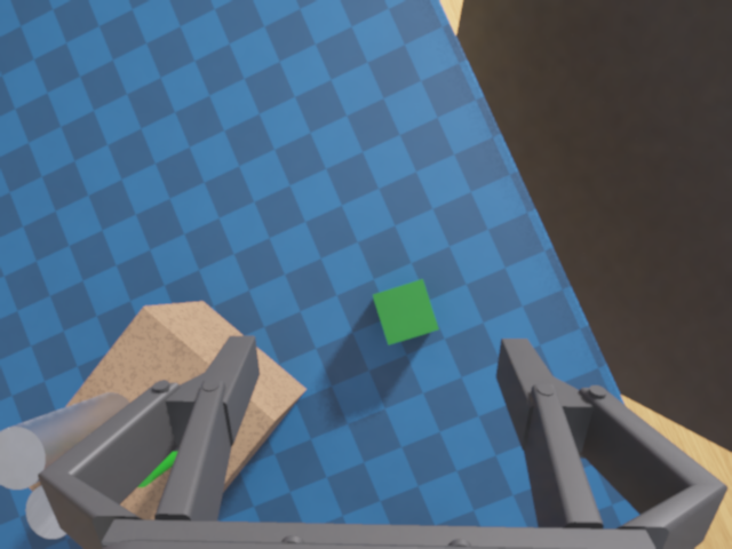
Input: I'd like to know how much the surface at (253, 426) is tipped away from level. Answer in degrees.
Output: 0 degrees
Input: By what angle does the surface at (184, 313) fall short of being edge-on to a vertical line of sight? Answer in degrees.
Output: 0 degrees
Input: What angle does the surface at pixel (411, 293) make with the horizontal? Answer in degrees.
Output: 0 degrees
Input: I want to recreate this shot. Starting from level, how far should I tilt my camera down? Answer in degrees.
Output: 84 degrees
